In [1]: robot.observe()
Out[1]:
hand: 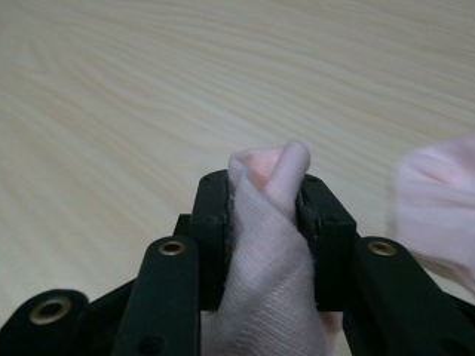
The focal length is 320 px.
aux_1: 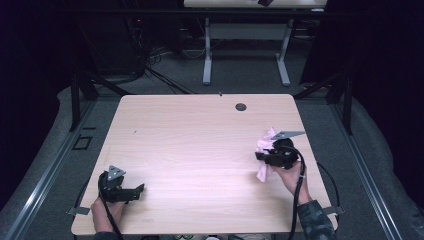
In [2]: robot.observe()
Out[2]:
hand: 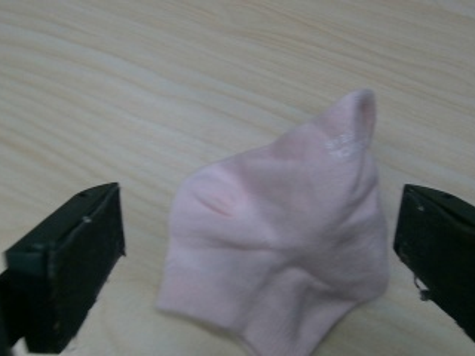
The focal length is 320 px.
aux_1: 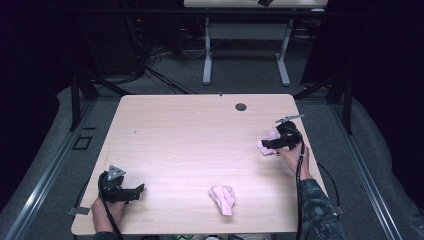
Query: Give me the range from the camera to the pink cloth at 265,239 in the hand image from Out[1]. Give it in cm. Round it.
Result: 8 cm
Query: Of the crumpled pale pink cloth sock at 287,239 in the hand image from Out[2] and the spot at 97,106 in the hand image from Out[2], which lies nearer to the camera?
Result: The crumpled pale pink cloth sock at 287,239 in the hand image from Out[2]
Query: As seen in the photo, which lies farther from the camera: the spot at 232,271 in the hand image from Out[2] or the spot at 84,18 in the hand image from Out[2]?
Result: The spot at 84,18 in the hand image from Out[2]
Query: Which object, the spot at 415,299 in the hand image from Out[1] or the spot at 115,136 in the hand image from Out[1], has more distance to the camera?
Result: The spot at 115,136 in the hand image from Out[1]
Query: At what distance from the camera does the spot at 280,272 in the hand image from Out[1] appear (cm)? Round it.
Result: 7 cm
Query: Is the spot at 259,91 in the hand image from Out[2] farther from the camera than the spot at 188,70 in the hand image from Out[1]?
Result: No
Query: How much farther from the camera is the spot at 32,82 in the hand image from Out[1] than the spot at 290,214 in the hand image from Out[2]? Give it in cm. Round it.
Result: 16 cm
